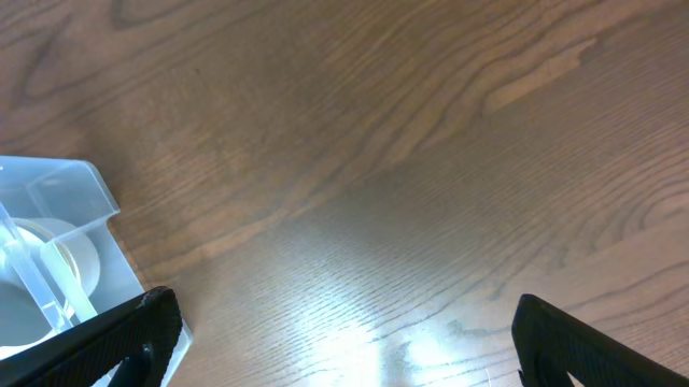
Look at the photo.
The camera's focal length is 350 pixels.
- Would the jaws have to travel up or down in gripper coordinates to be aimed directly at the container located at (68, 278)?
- Down.
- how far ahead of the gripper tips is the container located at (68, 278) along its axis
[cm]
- 14.6 centimeters.
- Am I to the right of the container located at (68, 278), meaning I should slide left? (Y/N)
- Y.
